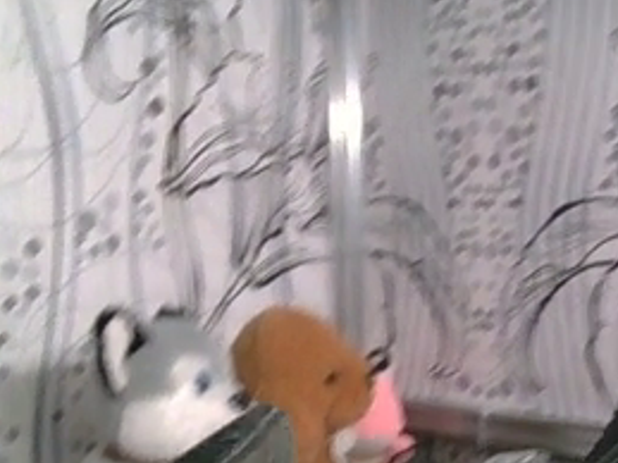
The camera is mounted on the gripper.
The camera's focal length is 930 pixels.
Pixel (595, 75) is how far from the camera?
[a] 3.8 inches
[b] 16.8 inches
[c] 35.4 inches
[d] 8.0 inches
c

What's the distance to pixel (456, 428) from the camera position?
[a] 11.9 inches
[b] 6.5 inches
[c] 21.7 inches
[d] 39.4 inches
d

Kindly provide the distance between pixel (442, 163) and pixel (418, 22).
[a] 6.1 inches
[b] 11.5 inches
a

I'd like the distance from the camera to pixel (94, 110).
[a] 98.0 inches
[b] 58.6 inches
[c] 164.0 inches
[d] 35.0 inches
d

